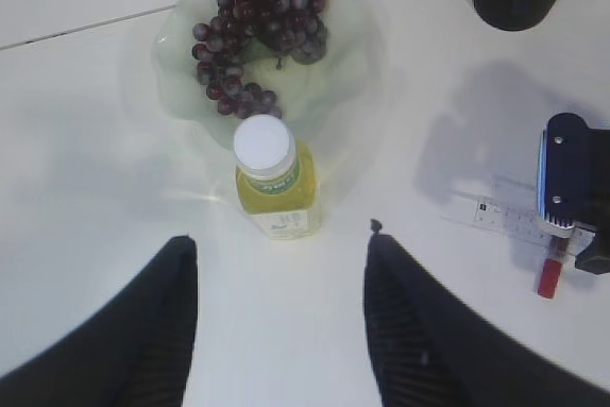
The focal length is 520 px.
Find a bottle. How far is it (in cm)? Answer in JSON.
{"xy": [275, 166], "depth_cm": 33.4}
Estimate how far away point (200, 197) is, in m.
0.547
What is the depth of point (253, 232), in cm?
52.7
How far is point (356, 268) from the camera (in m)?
0.502
